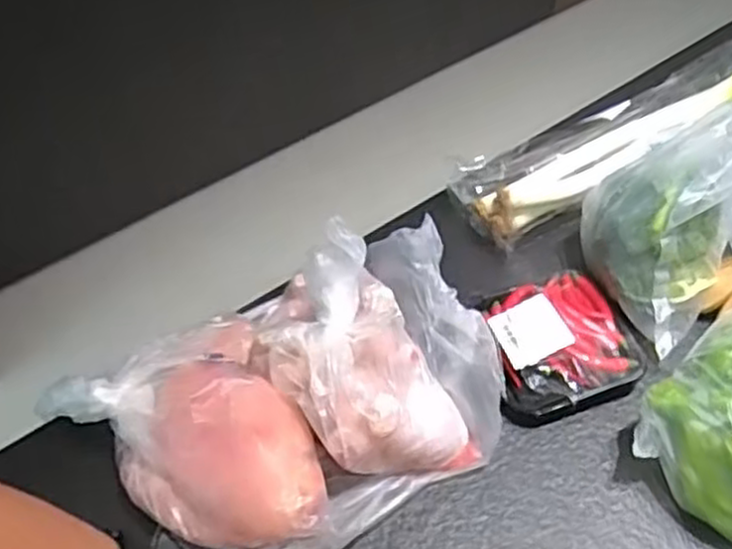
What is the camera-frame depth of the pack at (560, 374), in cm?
70.7
